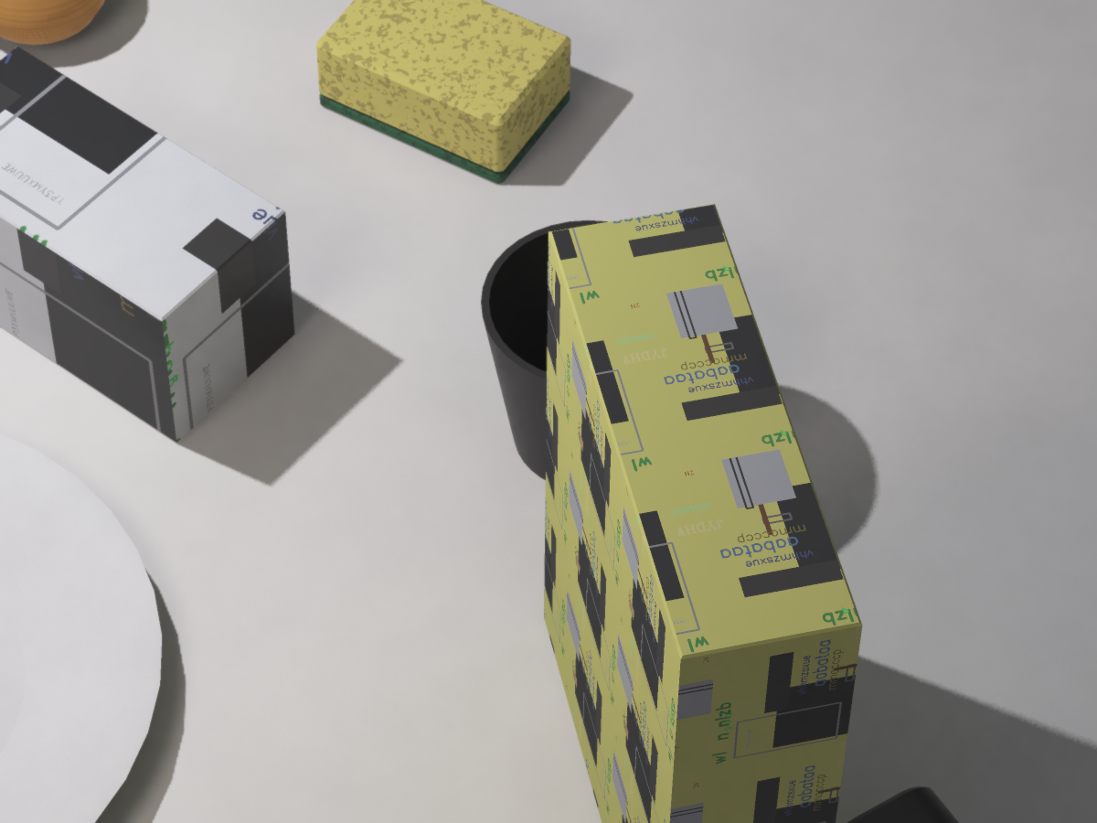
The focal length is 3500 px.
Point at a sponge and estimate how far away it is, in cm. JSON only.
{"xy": [447, 78], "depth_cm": 140.9}
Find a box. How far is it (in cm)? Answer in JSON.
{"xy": [132, 253], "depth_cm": 130.1}
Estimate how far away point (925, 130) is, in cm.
144.4
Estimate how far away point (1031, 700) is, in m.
1.269
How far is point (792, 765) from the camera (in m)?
1.079
